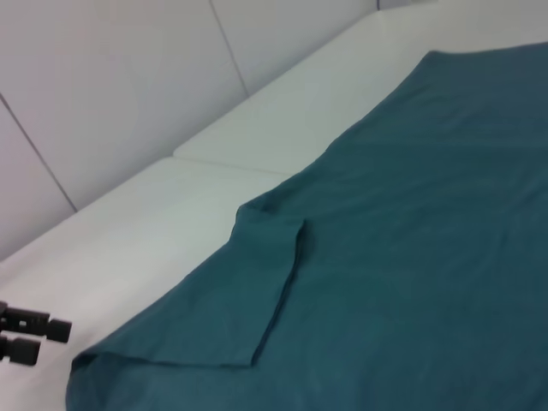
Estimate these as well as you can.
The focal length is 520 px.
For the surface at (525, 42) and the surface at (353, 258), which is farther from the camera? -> the surface at (525, 42)
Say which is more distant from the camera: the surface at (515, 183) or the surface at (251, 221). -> the surface at (251, 221)
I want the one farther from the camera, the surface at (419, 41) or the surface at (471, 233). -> the surface at (419, 41)
